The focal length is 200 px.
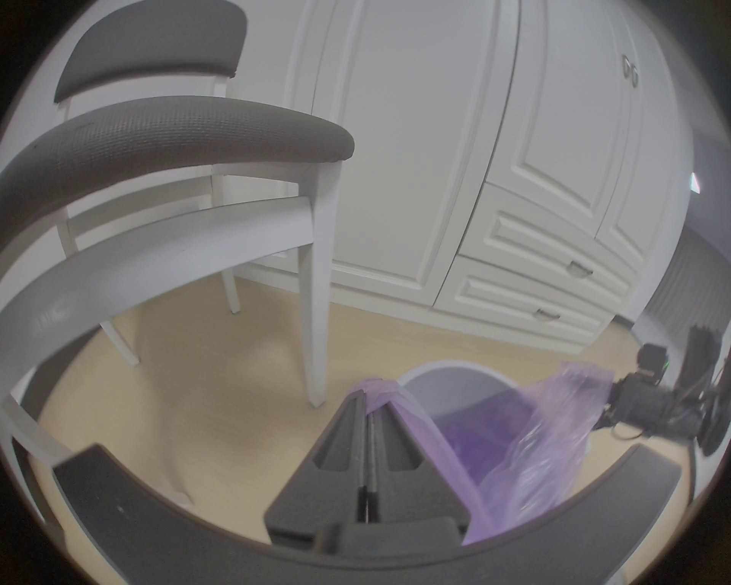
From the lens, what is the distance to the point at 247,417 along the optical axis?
31.1cm

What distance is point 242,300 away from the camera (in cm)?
56.8

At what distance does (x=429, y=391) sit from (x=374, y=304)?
0.393 m

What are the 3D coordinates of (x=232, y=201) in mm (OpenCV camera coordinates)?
(-385, -267, 474)

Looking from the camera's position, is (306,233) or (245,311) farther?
(245,311)

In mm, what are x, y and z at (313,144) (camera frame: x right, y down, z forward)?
(-29, -85, 95)

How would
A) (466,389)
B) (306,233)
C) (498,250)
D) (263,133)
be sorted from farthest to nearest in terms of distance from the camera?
(498,250) > (466,389) > (306,233) > (263,133)

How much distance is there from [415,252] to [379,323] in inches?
9.51

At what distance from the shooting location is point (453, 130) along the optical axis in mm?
309

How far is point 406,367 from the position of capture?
48.1 centimetres

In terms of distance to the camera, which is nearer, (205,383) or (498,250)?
(205,383)

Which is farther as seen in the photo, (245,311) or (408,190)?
(245,311)

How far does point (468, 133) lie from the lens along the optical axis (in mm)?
305

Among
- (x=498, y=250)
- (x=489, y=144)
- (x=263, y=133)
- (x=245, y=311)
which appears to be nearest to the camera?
(x=263, y=133)

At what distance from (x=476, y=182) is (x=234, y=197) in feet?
2.062

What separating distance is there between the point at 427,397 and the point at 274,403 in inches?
11.99

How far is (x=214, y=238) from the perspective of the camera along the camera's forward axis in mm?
95

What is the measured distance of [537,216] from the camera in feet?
1.172

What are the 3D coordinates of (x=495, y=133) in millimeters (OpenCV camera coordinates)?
(274, -333, 289)

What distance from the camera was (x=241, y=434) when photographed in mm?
282

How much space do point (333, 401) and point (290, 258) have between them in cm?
40.5

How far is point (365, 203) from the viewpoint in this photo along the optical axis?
1.428 ft

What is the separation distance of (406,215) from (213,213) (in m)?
0.412
